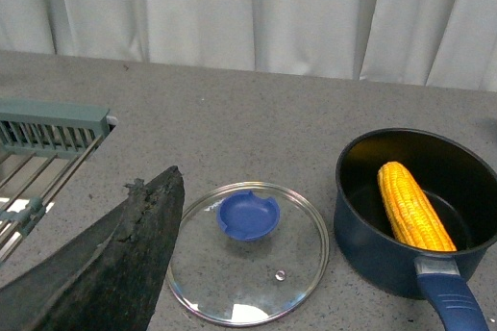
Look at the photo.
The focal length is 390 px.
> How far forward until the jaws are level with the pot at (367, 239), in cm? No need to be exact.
The pot at (367, 239) lies ahead of the gripper tips, along the gripper axis, by 16 centimetres.
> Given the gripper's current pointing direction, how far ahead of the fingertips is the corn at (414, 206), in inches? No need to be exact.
Measured along the approach axis, the fingertips are short of the corn at (414, 206) by 8 inches.
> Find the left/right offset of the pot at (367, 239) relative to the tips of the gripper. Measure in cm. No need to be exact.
Seen from the wrist camera, the pot at (367, 239) is offset from the fingertips by 5 centimetres right.
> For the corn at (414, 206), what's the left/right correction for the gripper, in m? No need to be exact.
The lateral move that lines the hand up with the corn at (414, 206) is 0.10 metres right.
